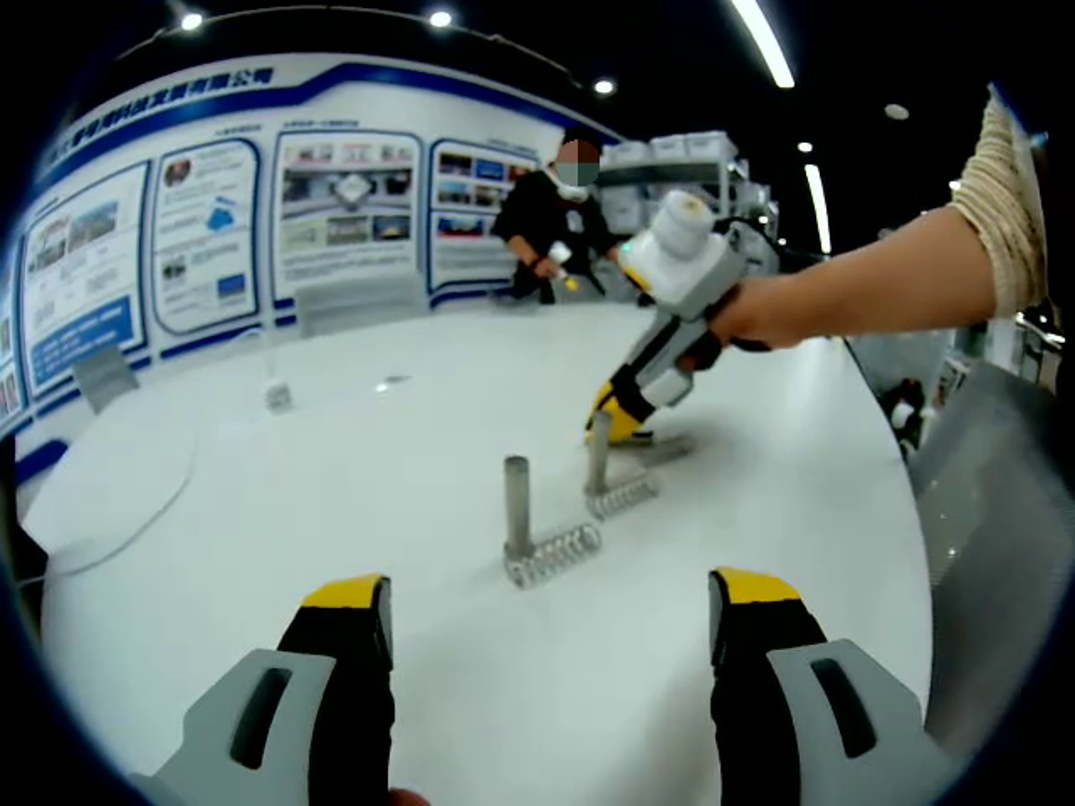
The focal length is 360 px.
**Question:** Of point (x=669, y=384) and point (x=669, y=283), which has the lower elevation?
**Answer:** point (x=669, y=384)

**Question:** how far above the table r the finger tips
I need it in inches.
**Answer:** 1.8 inches

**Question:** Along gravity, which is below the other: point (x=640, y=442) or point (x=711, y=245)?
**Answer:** point (x=640, y=442)

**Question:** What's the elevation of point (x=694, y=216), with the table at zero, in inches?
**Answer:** 7.4 inches

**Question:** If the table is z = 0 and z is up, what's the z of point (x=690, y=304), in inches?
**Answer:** 5.0 inches

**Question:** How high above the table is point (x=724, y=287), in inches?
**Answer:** 5.6 inches

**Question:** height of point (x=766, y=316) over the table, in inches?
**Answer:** 5.0 inches

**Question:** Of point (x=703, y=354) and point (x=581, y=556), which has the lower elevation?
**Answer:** point (x=581, y=556)

